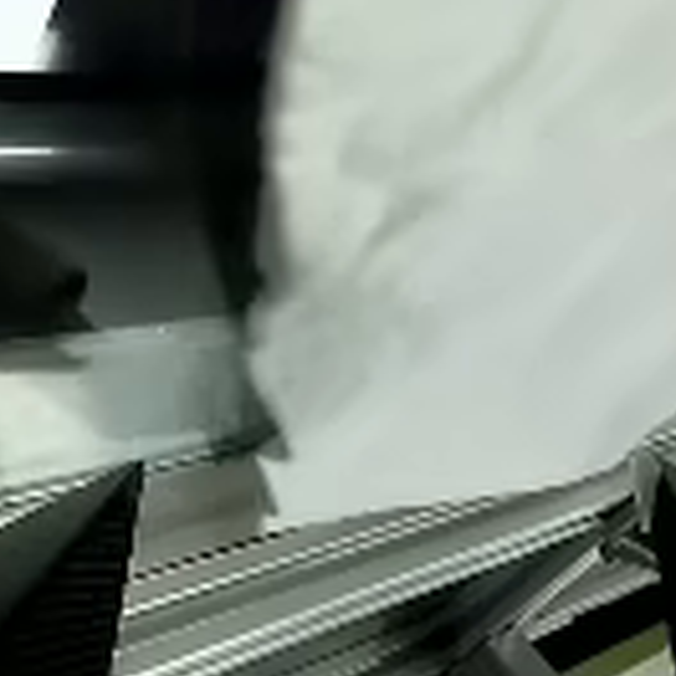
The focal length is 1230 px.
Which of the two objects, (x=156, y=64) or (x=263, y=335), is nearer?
(x=156, y=64)

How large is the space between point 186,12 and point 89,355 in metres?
0.061

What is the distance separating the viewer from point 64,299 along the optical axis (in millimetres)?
162

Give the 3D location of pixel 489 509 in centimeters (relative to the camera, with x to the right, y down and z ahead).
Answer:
(4.1, 4.6, 33.2)

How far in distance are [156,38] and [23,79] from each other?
0.015m

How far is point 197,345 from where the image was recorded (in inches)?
7.41

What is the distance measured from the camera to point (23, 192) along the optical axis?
5.61 inches

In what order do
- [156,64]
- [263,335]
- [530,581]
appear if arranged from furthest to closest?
[530,581], [263,335], [156,64]

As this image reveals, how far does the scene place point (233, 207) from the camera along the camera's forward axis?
165 mm

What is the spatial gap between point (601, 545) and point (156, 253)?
252 millimetres

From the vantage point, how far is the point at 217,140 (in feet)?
0.499

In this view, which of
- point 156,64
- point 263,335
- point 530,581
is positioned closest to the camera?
point 156,64

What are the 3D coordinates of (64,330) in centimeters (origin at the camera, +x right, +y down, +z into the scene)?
(-3.7, -0.1, 16.8)

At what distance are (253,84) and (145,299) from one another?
39 mm

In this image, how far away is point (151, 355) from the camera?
0.184 m

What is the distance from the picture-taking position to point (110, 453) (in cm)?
20.2

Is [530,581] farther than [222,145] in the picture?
Yes

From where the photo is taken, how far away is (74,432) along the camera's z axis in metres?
0.191

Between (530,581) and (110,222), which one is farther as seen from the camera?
(530,581)

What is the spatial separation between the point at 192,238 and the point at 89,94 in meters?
0.034

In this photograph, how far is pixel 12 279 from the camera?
15.4 cm

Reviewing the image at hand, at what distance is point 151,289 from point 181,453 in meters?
0.053

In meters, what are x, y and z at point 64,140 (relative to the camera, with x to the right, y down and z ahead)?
(-0.031, -0.022, 0.139)
